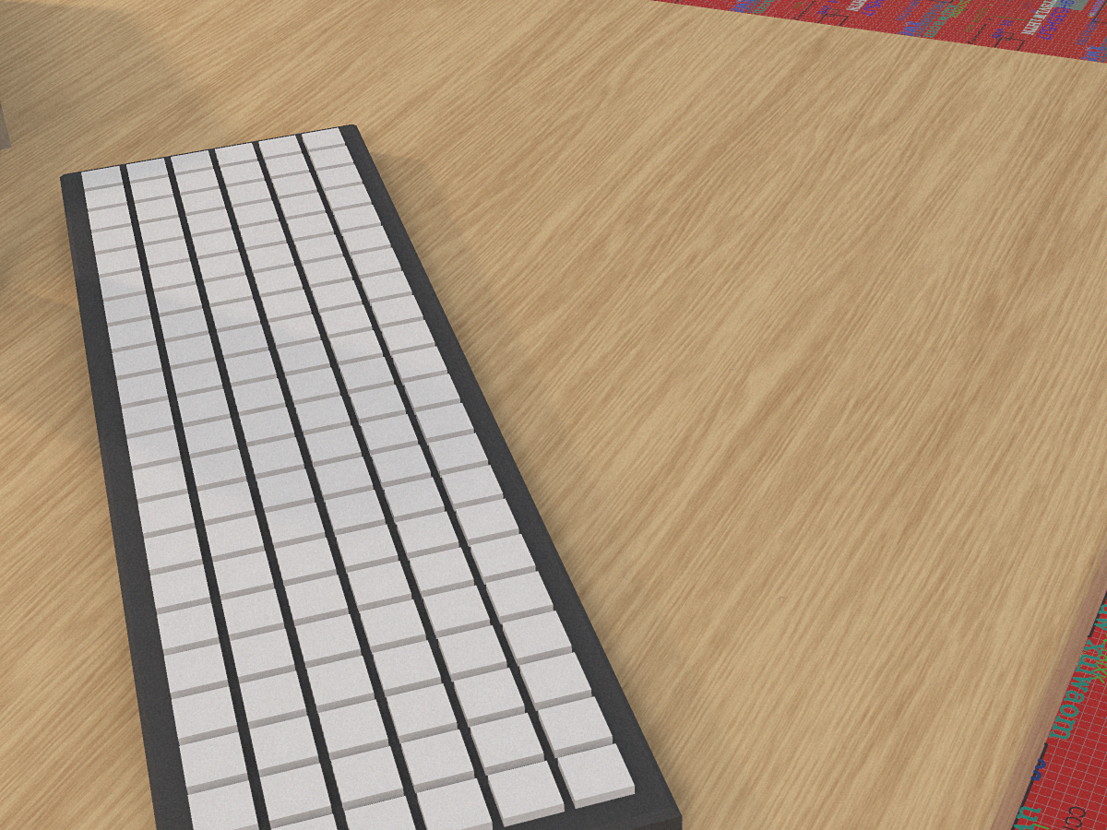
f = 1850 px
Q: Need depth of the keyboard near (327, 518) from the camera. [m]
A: 0.583
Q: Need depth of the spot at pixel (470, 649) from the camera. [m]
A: 0.524
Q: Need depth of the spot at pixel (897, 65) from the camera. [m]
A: 0.870
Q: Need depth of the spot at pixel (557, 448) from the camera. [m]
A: 0.631
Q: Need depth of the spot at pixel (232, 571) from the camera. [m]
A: 0.559
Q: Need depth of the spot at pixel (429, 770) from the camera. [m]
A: 0.486
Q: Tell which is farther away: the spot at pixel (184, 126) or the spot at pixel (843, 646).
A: spot at pixel (184, 126)
